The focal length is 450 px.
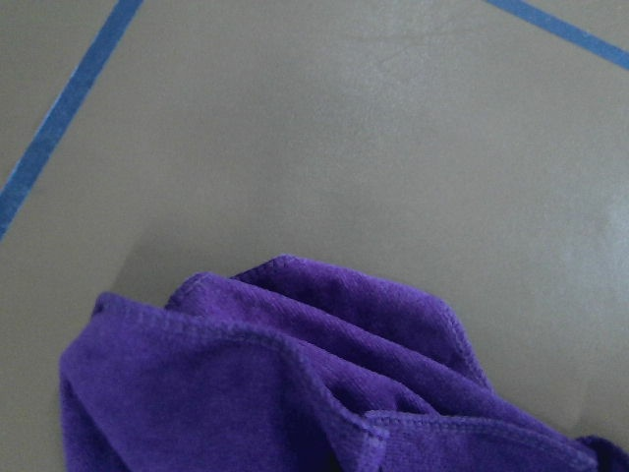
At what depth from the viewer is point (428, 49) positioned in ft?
0.755

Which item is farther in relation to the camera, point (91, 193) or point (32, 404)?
point (91, 193)

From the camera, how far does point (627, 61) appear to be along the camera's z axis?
248 mm

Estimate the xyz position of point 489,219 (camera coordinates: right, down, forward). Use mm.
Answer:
(84, -7, 217)

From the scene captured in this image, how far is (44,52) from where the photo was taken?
20.1 cm

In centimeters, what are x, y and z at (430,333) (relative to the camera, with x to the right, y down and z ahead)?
(4.8, 4.1, 18.8)

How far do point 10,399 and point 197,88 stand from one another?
0.487 ft

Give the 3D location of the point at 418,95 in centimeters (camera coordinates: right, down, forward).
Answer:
(5.1, -6.9, 22.4)

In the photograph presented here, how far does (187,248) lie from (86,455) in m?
0.085

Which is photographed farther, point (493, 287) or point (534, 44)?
point (534, 44)

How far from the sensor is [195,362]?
0.537 ft

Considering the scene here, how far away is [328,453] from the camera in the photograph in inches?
6.43

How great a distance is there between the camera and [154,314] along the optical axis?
0.162 metres

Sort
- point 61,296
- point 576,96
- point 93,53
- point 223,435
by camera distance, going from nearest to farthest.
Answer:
point 223,435 < point 61,296 < point 93,53 < point 576,96

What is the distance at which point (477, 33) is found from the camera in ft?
0.775

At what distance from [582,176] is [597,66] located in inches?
2.56

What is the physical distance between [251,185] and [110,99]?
73 mm

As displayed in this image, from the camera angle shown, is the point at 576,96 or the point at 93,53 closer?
the point at 93,53

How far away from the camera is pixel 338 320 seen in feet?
0.597

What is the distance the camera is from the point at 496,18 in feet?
0.788

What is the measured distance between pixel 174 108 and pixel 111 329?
101 millimetres

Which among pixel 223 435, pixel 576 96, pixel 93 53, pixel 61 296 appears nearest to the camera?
pixel 223 435

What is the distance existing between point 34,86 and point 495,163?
0.708ft
